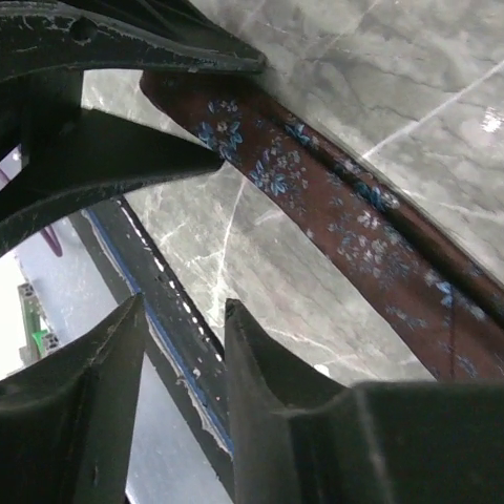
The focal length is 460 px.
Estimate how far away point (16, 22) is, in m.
0.127
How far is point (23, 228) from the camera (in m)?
0.186
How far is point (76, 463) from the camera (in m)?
0.063
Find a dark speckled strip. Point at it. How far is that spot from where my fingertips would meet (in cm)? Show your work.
Where the fingertips would meet: at (182, 307), depth ≈ 14.9 cm
Dark speckled strip: at (475, 336), depth ≈ 13.9 cm
Ahead = object depth - fingertip depth = 13.9 - 14.9 = -1.0 cm
Right of the fingertips ≈ 9.0 cm
Down from the fingertips ≈ 0.8 cm
Distance = sqrt(ahead^2 + right^2 + down^2) = sqrt((-1.0)^2 + 9.0^2 + 0.8^2) = 9.1 cm
